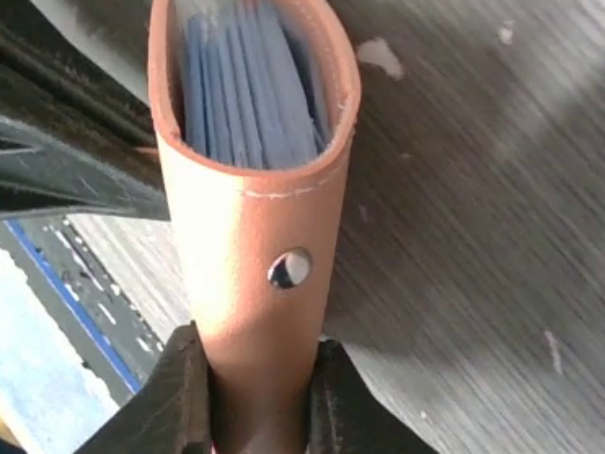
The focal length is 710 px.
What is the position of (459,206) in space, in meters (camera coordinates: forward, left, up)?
(0.134, -0.030, 0.004)

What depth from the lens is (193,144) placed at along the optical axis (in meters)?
0.103

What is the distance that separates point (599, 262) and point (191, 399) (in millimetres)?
70

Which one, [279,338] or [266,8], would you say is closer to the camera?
[279,338]

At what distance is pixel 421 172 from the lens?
5.40 inches

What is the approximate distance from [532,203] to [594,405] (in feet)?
0.141

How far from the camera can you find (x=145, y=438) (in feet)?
0.286

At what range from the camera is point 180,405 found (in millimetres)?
100

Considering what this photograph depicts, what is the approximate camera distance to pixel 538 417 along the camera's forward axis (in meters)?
0.146

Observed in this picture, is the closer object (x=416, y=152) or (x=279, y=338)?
(x=279, y=338)

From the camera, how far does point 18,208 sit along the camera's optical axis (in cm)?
18.4

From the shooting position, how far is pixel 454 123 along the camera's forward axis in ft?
0.413

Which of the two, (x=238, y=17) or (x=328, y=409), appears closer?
(x=328, y=409)

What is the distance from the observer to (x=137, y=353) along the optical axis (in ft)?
1.042

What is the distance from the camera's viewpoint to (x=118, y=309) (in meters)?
0.308

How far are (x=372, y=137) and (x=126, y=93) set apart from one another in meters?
0.064

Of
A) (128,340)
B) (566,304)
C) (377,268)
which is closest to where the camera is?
(566,304)

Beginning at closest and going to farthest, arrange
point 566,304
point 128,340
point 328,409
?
point 328,409 < point 566,304 < point 128,340

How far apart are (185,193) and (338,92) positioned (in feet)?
0.098

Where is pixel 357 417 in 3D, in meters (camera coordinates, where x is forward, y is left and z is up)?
(0.098, -0.008, -0.027)

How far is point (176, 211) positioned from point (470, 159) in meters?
0.055

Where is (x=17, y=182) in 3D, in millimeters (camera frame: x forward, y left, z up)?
(180, 73, 11)
